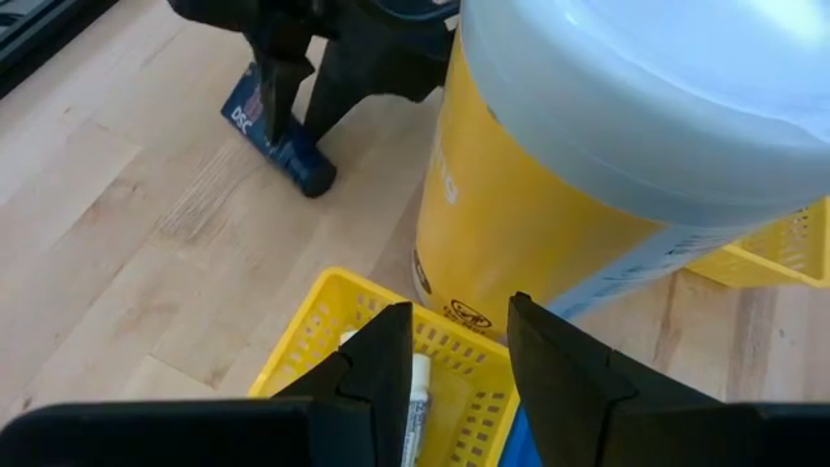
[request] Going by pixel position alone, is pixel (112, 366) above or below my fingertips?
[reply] Below
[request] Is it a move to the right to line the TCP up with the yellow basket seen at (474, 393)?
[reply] Yes
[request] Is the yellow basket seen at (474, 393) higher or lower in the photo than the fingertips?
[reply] Lower
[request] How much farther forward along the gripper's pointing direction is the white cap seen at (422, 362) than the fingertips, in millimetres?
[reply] 100 mm
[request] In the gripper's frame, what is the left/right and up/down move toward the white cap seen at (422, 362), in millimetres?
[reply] 8 mm left, 90 mm down
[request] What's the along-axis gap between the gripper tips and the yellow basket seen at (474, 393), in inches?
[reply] 3.9 in
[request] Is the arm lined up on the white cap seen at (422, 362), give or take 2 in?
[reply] No
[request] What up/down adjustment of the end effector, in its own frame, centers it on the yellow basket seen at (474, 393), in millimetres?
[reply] 110 mm down
